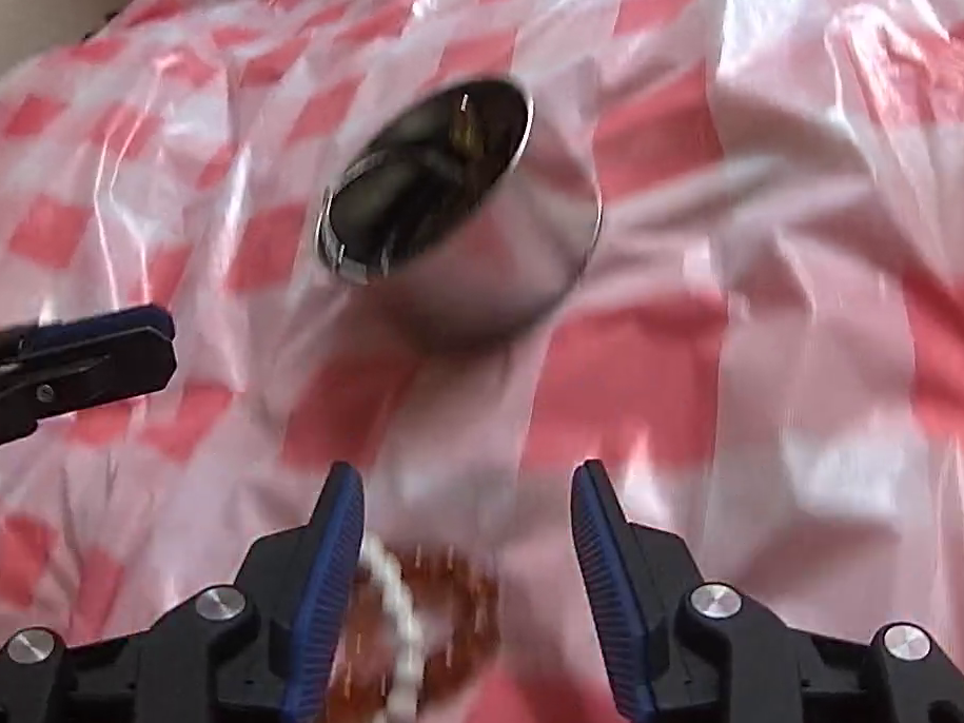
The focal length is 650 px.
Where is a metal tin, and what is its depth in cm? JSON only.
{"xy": [478, 218], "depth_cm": 19.1}
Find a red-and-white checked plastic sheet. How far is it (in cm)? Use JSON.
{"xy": [929, 65], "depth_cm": 16.6}
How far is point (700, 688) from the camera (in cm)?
6.5
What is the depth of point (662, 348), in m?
0.174
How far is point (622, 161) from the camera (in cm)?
23.3
